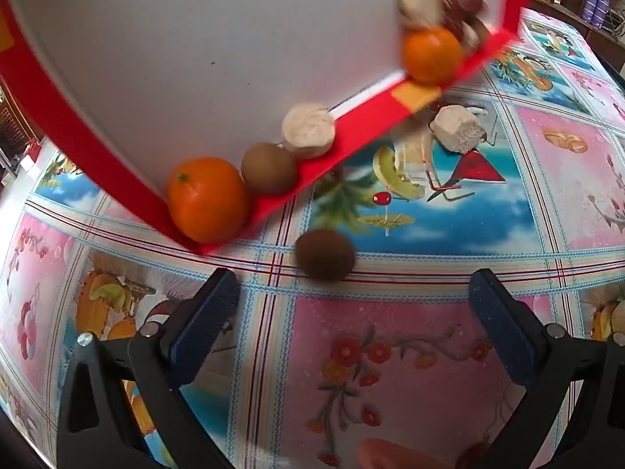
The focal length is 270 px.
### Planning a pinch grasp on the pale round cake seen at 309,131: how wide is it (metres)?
The pale round cake seen at 309,131: about 0.024 metres.

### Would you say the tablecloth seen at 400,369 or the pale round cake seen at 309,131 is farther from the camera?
The pale round cake, it's more distant.

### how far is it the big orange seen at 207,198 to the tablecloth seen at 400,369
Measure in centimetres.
The distance is about 10.1 centimetres.

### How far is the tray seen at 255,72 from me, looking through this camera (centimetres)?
Estimated at 9.8 centimetres.

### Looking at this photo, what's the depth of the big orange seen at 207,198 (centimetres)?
About 9.5 centimetres.

